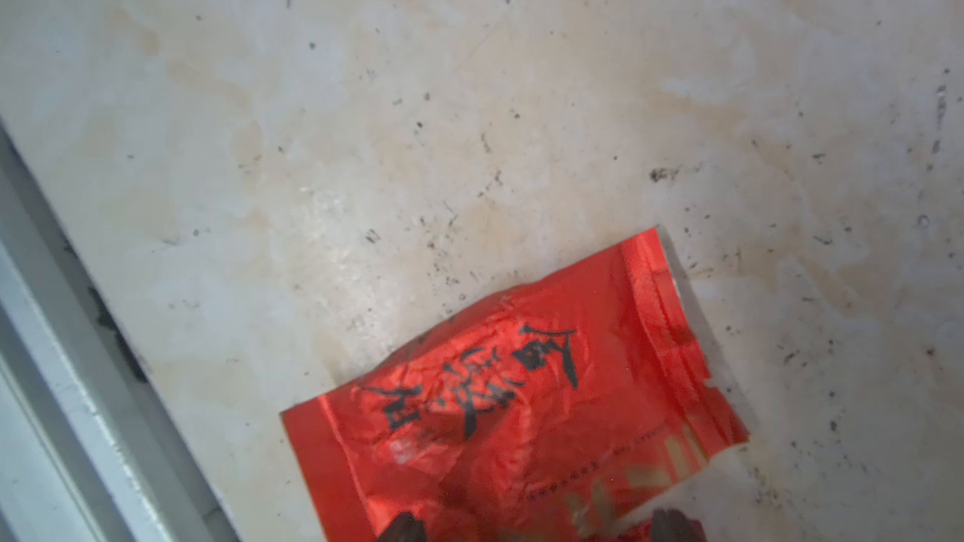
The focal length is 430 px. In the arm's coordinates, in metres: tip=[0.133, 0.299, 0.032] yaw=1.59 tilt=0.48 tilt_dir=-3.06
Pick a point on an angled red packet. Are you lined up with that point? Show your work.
Angled red packet: at (543, 413)
Where the gripper would land: (543, 520)
Offset right in the image ≈ 0.000 m
Offset up in the image ≈ 0.022 m
Image right, in the arm's axes = (cos(yaw), sin(yaw)) = (cos(1.59), sin(1.59)) = (-0.019, 1.000)
Image up, in the arm's axes = (-sin(yaw), cos(yaw)) = (-1.000, -0.019)
Move = offset right × image right + offset up × image up = 0.000 × (-0.019, 1.000) + 0.022 × (-1.000, -0.019) = (-0.022, 0.000) m
New position = tip + move = (0.133, 0.299) + (-0.022, 0.000) = (0.111, 0.299) m
Distance to move = √((-0.022)² + 0.000²) = 0.022 m
Lined up (within 0.02 m)? 0.022 ≥ 0.02, so no
